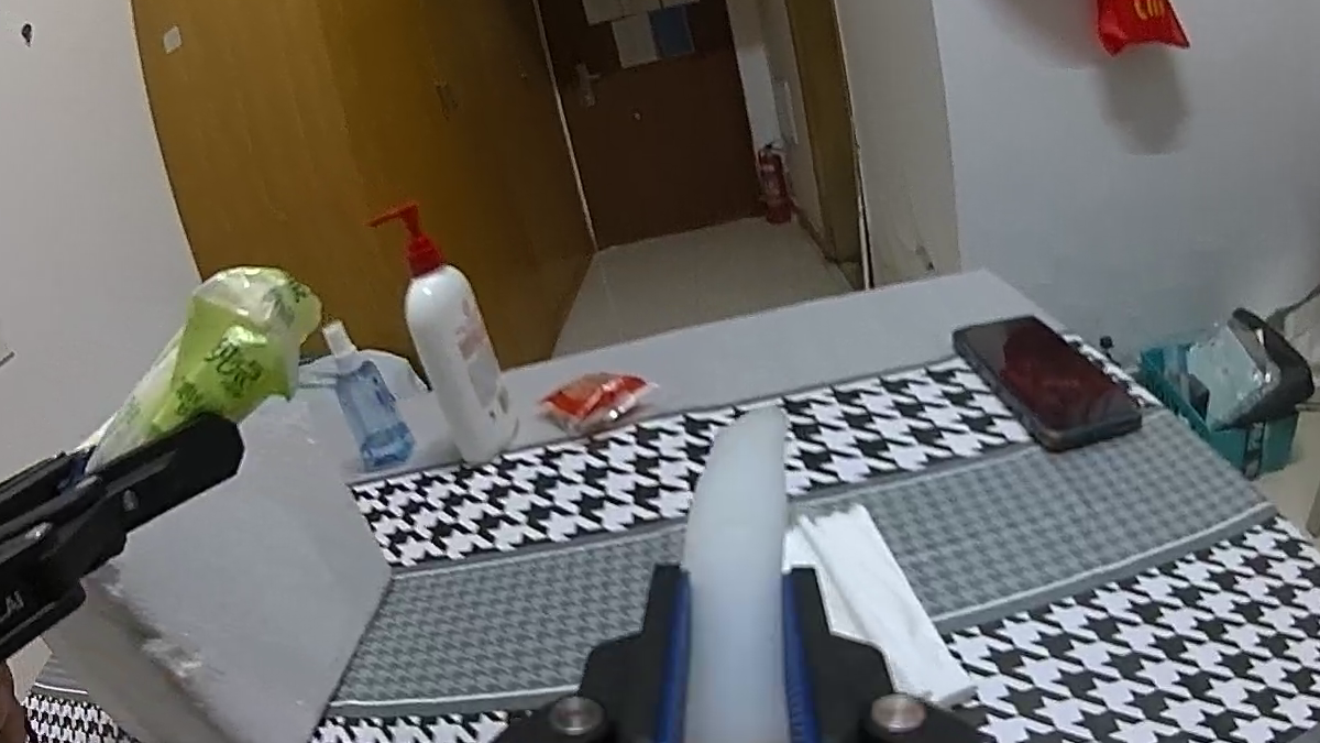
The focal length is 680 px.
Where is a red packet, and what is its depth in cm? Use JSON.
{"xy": [594, 397], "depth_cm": 49.1}
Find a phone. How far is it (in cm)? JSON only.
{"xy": [1044, 379], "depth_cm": 42.1}
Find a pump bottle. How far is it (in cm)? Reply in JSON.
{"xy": [450, 354], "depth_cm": 44.7}
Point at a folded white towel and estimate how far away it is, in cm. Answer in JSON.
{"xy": [876, 580], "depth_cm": 29.1}
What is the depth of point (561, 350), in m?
2.704
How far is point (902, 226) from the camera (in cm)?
177.4
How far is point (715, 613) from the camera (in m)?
0.115
